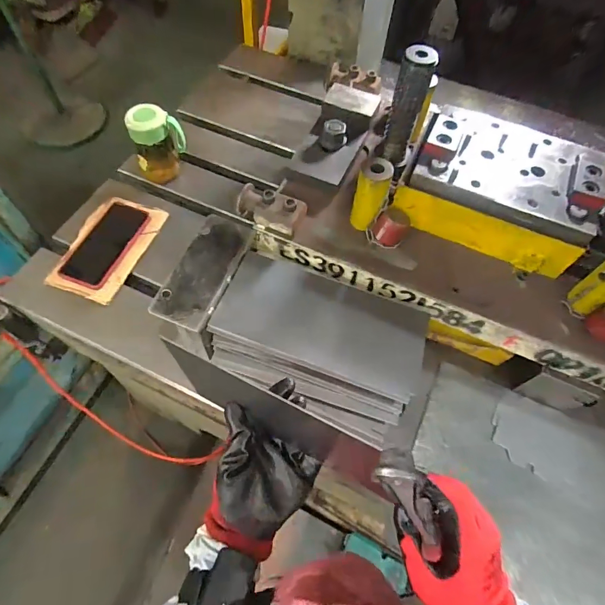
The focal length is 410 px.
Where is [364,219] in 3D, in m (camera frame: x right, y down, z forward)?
(0.082, -0.110, 0.538)

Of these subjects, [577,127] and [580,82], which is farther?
[580,82]

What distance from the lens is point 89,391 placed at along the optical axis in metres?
1.462

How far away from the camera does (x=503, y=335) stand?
521 mm

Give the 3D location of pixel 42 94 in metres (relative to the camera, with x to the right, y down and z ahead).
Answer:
(-1.399, -1.122, 2.188)

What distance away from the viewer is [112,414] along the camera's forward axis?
154.8 cm

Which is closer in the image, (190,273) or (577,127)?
(190,273)

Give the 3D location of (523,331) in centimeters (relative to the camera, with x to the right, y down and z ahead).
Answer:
(27.6, 3.6, 50.7)

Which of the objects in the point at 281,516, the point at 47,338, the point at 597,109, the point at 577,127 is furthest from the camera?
the point at 597,109

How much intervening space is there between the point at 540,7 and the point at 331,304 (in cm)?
180.2

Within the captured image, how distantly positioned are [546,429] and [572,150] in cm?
37.4

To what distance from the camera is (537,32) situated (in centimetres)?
164.7

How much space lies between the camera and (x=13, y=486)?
1.310m

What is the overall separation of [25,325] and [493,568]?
0.713 metres

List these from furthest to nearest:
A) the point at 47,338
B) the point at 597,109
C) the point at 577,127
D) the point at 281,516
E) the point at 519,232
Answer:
the point at 597,109 > the point at 577,127 > the point at 47,338 > the point at 519,232 > the point at 281,516

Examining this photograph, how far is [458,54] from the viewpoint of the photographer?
201.9 centimetres

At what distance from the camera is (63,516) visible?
60.28 inches

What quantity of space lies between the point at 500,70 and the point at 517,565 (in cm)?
203.0

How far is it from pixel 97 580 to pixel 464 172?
6.140 feet

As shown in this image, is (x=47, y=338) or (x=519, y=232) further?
(x=47, y=338)

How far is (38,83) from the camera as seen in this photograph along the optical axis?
2.158 metres

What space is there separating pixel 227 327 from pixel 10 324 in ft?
1.277

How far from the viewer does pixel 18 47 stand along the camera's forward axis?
6.775 ft
